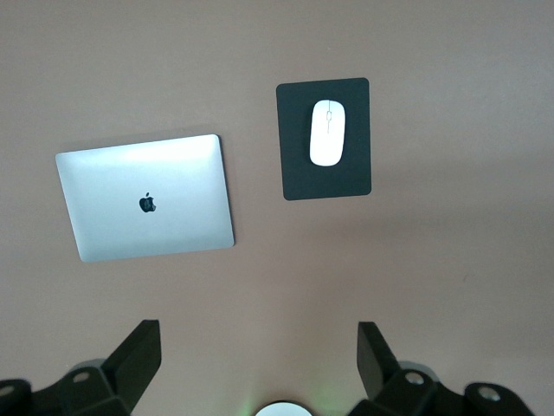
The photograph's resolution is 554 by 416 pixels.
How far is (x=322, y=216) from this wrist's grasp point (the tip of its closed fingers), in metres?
0.489

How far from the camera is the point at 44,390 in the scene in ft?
0.349

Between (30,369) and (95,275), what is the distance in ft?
0.884

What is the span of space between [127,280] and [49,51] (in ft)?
1.436

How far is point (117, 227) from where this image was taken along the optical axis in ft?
2.098

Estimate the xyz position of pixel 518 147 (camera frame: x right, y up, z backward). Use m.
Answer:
(0.439, 0.118, -0.612)

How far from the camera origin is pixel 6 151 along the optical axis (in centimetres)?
61.8

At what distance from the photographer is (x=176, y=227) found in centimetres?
63.8

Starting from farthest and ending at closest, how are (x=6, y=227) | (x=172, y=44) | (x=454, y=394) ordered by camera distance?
(x=6, y=227), (x=172, y=44), (x=454, y=394)

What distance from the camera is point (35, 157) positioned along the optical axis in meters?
0.620

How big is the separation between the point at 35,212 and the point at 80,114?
0.695 ft

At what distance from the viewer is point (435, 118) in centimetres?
60.3

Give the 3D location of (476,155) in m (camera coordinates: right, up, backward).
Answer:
(0.364, 0.104, -0.616)

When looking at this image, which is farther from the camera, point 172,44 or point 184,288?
point 184,288

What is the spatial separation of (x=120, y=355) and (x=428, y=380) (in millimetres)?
104

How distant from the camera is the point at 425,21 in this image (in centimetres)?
57.0

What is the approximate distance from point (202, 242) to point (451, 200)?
480 mm

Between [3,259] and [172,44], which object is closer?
[172,44]

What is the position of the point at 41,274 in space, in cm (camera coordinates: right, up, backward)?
(-47.7, -12.5, -66.7)

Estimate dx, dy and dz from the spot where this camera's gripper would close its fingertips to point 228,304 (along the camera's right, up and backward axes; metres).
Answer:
(-0.094, -0.126, -0.515)

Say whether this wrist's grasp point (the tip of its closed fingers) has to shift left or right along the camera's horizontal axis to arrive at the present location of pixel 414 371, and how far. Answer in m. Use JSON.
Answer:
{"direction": "right", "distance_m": 0.054}

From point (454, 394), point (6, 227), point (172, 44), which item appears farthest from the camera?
point (6, 227)

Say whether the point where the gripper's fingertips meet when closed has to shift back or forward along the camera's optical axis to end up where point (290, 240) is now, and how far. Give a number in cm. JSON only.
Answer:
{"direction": "forward", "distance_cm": 48.7}

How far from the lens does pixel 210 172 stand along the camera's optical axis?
0.615m

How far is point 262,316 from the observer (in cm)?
68.5

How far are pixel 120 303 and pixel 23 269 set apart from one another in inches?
7.95

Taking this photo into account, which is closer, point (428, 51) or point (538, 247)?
point (428, 51)
